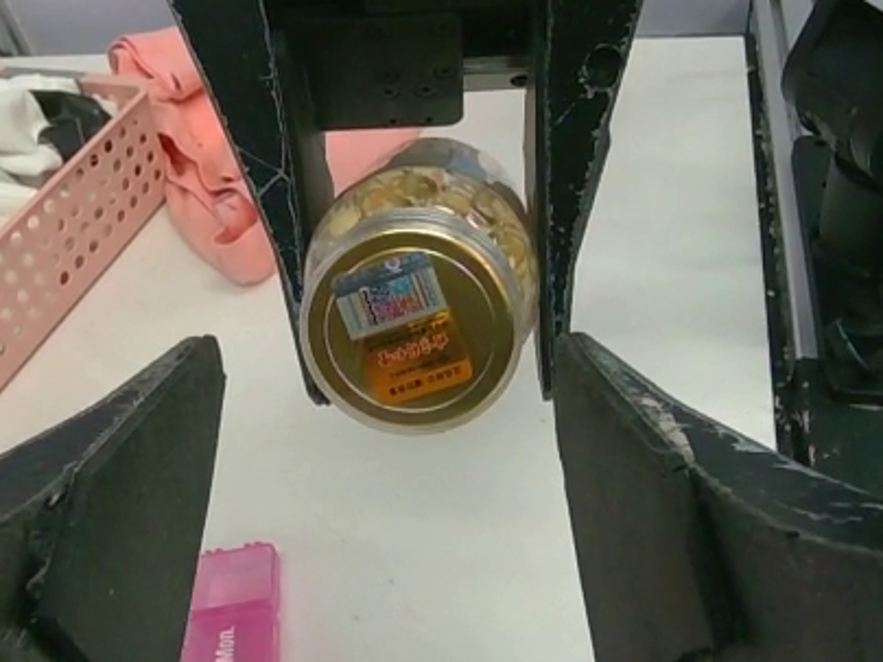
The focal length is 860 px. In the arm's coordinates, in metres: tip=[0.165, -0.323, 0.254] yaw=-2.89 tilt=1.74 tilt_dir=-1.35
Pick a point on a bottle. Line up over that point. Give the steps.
Bottle: at (420, 291)
Going straight down, the gripper lands at: (384, 351)
Offset right in the picture ≈ 0.009 m
Offset up in the picture ≈ 0.006 m
Picture right, in the arm's axes = (cos(yaw), sin(yaw)) = (cos(-2.89), sin(-2.89)) = (-0.969, -0.249)
Picture up, in the arm's axes = (-sin(yaw), cos(yaw)) = (0.249, -0.969)
Move = offset right × picture right + offset up × picture up = 0.009 × (-0.969, -0.249) + 0.006 × (0.249, -0.969) = (-0.007, -0.008) m
Target = tip + move = (0.165, -0.323) + (-0.007, -0.008) = (0.158, -0.331) m
Length of the move = √((-0.007)² + (-0.008)²) = 0.011 m
Already lined up (within 0.02 m)? 0.011 < 0.02, so yes
